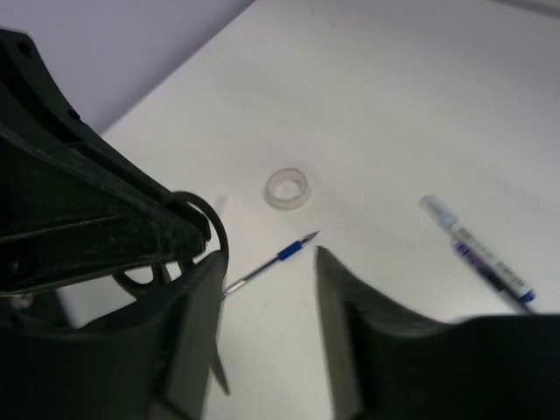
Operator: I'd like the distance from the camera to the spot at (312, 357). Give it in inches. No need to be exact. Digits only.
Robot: 13
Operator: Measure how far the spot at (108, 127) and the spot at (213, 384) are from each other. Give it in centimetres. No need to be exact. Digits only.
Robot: 48
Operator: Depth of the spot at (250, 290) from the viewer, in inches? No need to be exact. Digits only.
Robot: 15
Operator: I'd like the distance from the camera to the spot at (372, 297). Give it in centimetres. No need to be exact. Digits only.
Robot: 9
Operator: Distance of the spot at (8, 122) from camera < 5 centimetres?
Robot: no
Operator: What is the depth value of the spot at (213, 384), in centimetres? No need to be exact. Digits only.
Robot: 35
